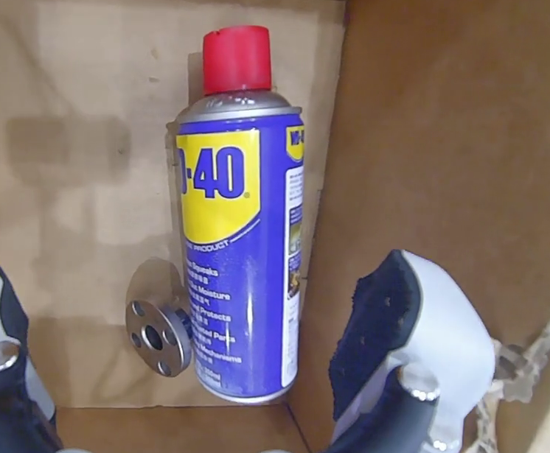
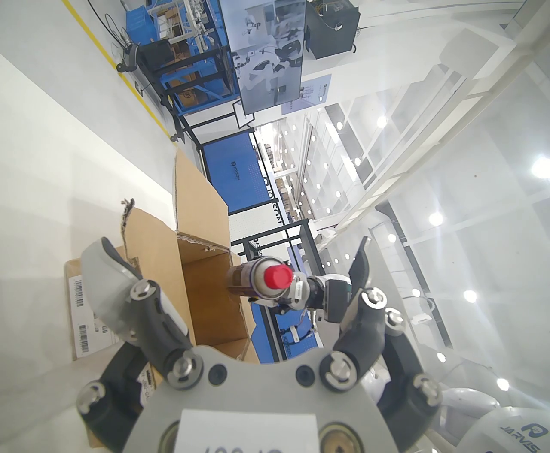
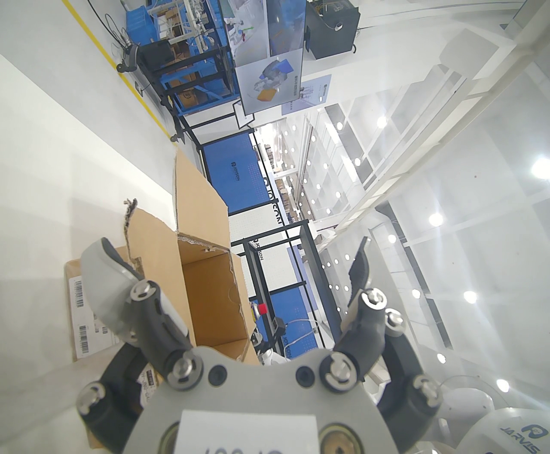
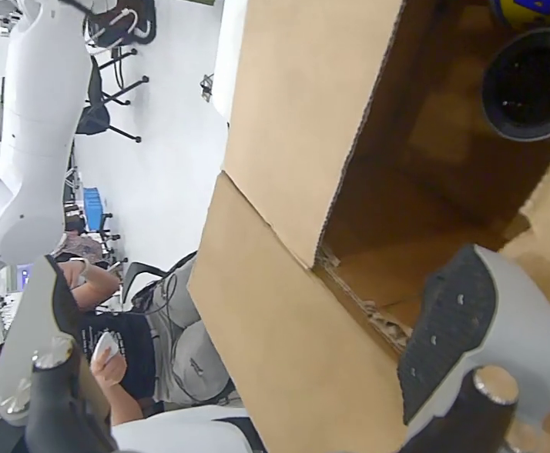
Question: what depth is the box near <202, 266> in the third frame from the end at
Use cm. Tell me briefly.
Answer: About 54 centimeters from the camera.

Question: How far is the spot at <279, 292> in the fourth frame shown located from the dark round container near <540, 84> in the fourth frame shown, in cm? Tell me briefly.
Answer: They're about 17 centimeters apart.

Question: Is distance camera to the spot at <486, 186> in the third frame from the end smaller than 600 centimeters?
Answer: Yes.

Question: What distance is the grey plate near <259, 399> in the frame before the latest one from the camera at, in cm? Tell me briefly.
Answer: Maybe 5 centimeters.

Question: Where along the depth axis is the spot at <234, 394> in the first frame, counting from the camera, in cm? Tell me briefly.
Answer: It's roughly 19 centimeters from the lens.

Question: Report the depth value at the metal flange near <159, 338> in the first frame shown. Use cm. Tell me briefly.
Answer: Maybe 22 centimeters.

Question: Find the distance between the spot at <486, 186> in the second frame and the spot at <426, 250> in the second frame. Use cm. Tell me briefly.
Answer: Somewhere around 170 centimeters.

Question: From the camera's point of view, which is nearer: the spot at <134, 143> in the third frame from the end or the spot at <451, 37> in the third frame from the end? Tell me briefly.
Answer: It's the spot at <134, 143> in the third frame from the end.

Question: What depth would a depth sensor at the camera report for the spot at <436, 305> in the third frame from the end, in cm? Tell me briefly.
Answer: Looks like 439 centimeters.

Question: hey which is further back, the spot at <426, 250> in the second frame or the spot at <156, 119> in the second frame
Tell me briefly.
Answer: The more distant is the spot at <426, 250> in the second frame.

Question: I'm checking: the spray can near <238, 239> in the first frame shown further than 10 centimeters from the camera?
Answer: Yes.

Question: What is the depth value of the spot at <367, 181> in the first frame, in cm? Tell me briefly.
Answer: Estimated at 20 centimeters.

